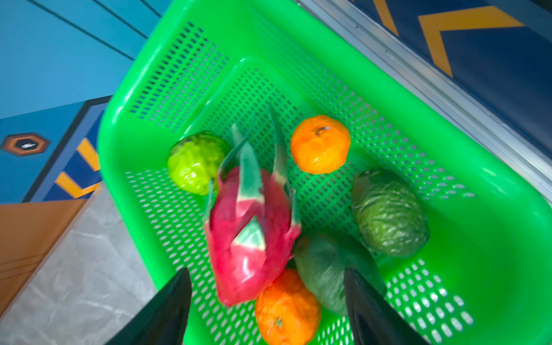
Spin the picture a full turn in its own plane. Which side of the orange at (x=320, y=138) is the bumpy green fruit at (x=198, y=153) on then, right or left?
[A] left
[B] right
[A]
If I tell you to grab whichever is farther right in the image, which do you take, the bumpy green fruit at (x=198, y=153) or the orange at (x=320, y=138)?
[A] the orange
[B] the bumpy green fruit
[A]
